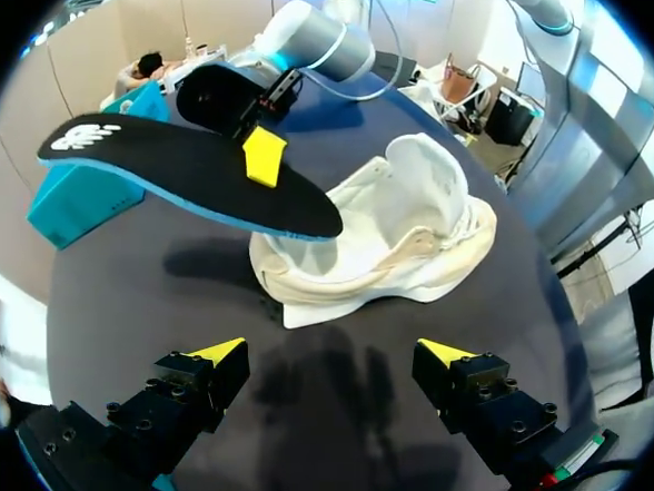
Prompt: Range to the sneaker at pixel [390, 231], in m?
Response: 0.243

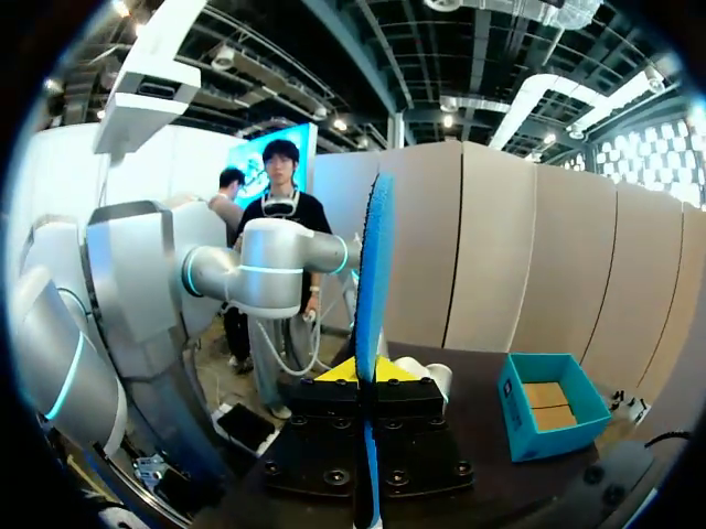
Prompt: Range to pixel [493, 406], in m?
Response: 0.593

